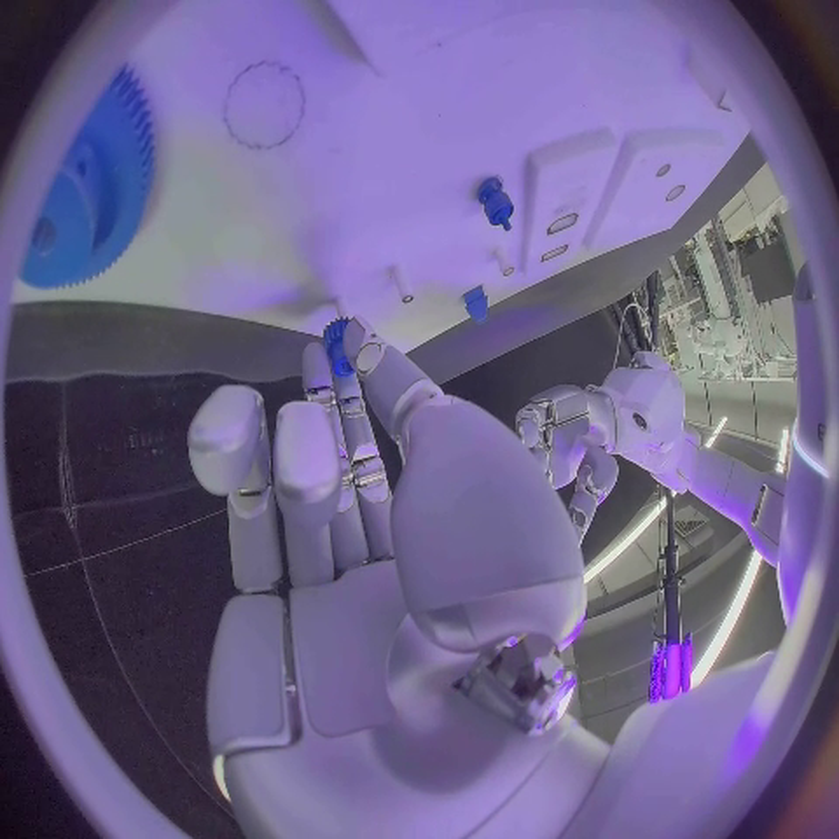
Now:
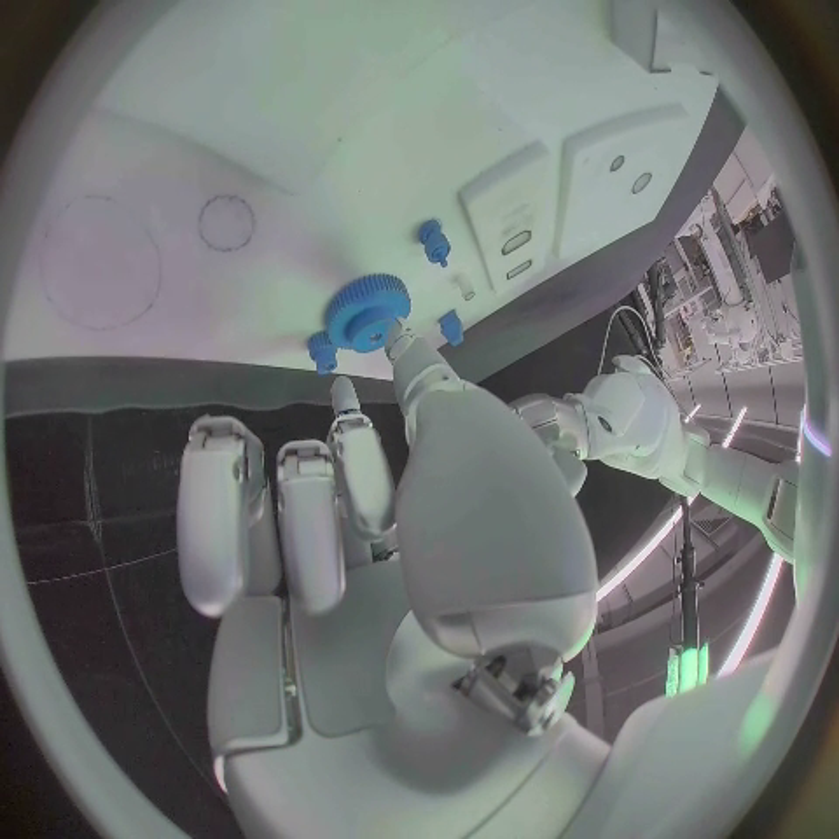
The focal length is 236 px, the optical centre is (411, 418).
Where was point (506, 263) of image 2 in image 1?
[546, 243]
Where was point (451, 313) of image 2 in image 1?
[478, 289]
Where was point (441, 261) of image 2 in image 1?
[504, 224]
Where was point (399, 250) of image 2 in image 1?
[455, 205]
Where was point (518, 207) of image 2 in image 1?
[577, 188]
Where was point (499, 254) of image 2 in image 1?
[544, 232]
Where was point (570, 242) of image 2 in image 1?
[602, 234]
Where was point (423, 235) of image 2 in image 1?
[484, 193]
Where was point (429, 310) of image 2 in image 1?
[458, 281]
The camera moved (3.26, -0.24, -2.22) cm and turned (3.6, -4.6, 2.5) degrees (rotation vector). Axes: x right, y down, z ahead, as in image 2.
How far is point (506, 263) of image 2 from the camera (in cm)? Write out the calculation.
Match in image 1: (546, 243)
Lens distortion: too large to triangulate
Depth by eye ≈ 15.8 cm
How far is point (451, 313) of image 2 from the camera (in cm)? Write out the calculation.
Match in image 1: (478, 289)
Lens distortion: too large to triangulate
Depth by eye ≈ 21.4 cm
